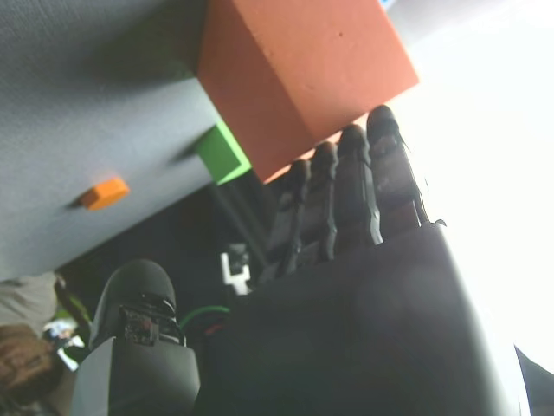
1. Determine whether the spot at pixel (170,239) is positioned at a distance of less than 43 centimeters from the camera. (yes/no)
no
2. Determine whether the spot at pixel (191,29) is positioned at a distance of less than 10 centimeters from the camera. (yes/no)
no
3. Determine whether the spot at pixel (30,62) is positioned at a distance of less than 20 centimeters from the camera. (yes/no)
yes
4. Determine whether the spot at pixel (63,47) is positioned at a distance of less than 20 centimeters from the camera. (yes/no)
yes
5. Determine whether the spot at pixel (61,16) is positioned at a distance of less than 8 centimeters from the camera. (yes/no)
no
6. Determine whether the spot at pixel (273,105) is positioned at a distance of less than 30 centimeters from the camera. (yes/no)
yes
